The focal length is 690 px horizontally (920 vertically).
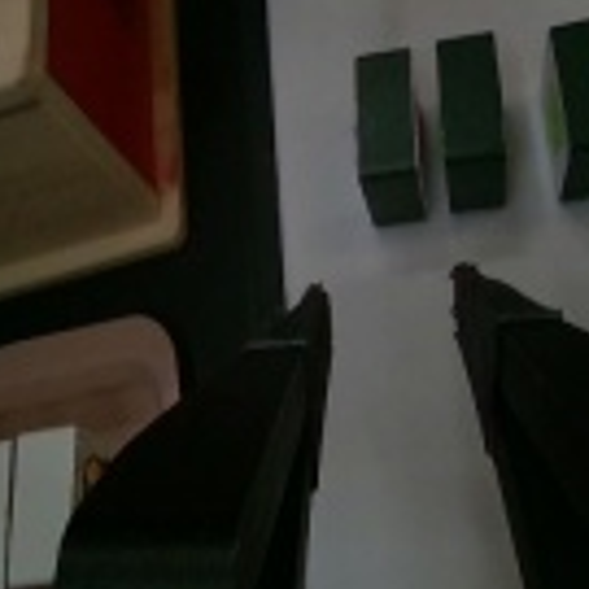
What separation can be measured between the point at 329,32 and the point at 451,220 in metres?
0.08

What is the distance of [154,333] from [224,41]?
9.8cm

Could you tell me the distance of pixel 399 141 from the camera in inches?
8.96

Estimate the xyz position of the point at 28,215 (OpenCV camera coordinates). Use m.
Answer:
(-0.096, -0.022, 0.262)

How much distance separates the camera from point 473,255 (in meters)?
0.25

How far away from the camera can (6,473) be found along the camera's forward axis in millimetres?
245

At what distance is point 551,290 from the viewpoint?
0.779 ft

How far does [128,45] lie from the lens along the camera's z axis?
0.27 meters

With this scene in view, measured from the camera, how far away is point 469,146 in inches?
8.56

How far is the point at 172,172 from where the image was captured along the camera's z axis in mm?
281

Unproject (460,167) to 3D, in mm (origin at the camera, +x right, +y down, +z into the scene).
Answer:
(55, -31, 221)

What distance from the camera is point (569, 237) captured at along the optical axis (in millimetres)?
239

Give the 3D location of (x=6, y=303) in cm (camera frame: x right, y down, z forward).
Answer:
(-11.8, 0.2, 30.0)

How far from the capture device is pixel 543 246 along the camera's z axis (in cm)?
24.1

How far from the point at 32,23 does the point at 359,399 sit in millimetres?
140

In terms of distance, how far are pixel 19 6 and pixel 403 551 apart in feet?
0.58

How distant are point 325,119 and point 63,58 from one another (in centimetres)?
10.0

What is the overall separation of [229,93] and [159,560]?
232 millimetres
